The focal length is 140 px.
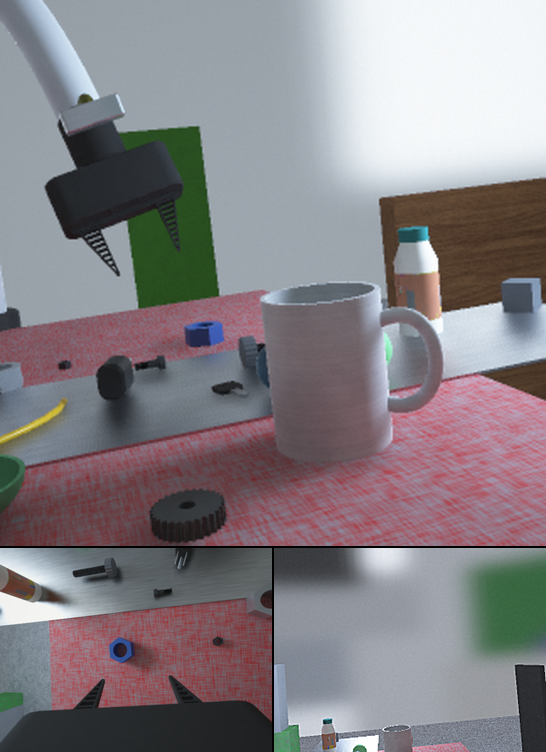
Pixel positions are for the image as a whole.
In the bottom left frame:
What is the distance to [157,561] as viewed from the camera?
0.245 metres

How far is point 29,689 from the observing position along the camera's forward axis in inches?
55.32

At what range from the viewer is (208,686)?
226 mm

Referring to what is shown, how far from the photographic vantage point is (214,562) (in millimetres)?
223

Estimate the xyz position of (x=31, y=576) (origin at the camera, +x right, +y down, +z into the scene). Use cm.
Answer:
(-22.8, -16.1, 31.2)

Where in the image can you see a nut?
(115, 648)

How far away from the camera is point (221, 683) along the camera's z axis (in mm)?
221

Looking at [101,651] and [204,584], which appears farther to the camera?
[101,651]

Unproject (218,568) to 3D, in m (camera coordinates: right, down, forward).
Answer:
(0.129, -0.125, 0.221)

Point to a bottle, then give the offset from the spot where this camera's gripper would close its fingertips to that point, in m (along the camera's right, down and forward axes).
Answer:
[18,585], offset (-0.214, -0.148, 0.104)

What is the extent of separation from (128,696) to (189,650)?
0.133 meters

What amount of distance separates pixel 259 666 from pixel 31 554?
481 mm

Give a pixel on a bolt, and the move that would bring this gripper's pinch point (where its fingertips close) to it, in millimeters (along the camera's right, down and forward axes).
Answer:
(161, 592), offset (41, -126, 76)

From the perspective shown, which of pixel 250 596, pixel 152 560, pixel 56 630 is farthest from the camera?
pixel 56 630

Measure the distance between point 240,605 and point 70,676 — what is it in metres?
0.322

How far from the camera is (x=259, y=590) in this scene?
19.1cm

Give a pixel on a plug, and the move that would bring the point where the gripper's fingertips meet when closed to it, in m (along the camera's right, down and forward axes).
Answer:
[181,555], offset (0.070, -0.178, 0.064)

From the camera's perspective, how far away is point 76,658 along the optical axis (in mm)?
285

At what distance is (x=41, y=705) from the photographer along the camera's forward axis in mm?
1367

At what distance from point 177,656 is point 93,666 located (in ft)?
0.519

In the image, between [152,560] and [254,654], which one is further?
[152,560]
